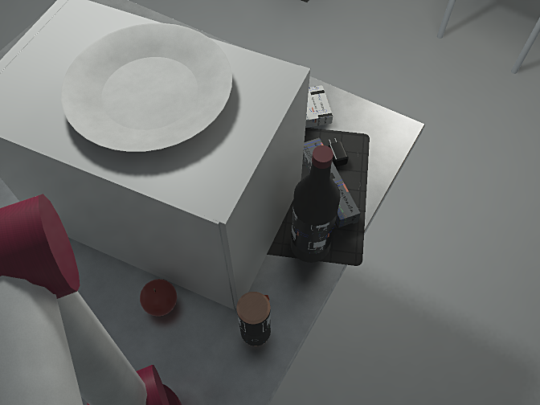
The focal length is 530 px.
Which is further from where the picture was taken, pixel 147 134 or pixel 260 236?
pixel 260 236

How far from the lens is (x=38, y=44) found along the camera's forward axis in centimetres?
84.2

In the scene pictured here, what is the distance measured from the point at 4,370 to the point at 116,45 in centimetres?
58.2

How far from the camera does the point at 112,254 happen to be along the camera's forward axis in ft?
3.28

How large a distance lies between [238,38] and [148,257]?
188.8 cm

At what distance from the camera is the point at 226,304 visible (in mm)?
954

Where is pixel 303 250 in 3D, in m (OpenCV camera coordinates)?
(0.061, 0.088, 0.970)

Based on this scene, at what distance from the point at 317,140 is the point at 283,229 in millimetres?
207

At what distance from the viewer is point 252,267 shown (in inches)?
36.94

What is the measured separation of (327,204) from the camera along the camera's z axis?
0.84m

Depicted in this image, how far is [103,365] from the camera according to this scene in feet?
1.88

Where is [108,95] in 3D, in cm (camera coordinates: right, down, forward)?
(-24.1, -15.9, 78.1)

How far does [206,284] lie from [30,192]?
1.121ft

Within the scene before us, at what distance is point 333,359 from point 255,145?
124.7 centimetres

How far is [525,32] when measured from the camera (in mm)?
2585

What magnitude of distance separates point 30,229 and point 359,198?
0.77m

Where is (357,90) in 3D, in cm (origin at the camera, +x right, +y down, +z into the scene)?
(39.5, -50.7, 240.6)

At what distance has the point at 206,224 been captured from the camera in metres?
0.69

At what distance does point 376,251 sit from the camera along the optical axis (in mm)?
2001
